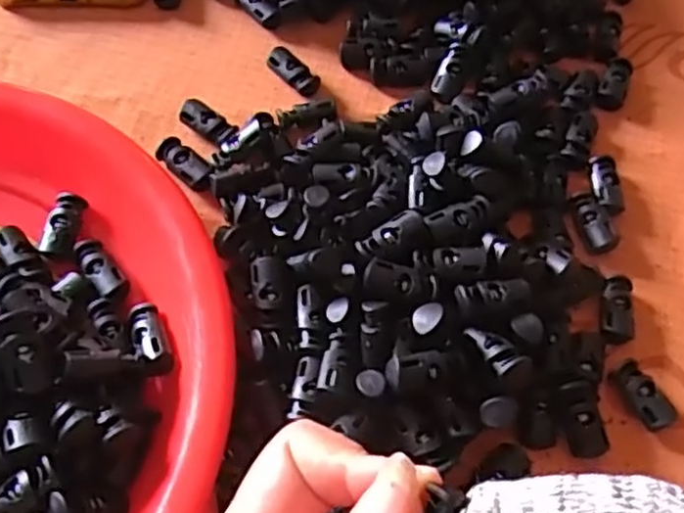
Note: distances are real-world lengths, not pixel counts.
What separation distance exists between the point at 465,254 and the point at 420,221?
21mm

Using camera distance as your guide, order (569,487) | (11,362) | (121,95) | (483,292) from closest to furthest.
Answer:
(569,487) → (11,362) → (483,292) → (121,95)

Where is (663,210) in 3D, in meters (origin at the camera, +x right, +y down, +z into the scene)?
(0.143, -0.020, 0.321)

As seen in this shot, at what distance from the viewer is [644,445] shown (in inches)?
10.65

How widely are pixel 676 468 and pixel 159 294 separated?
0.205 meters

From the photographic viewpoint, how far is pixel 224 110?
1.097 ft

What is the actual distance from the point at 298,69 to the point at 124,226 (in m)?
0.114

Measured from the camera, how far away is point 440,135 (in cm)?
30.8

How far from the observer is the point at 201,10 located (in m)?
0.364

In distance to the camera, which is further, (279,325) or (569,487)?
(279,325)

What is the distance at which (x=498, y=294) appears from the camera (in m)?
0.264

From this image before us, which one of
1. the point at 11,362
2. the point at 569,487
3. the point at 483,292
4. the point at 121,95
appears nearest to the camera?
the point at 569,487

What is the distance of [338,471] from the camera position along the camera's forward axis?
0.182 m

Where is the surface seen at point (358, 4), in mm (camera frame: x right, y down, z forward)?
(8, -127, 361)

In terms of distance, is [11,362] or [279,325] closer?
[11,362]

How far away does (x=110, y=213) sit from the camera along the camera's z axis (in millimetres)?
294

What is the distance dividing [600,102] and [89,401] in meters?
0.263

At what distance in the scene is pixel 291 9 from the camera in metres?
0.361

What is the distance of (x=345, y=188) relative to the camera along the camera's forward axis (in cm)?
29.2

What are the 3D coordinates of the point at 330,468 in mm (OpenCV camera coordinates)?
(-3, 54, 183)

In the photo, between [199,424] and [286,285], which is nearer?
[199,424]

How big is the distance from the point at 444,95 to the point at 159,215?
14.5 centimetres

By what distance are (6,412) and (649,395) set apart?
227 millimetres
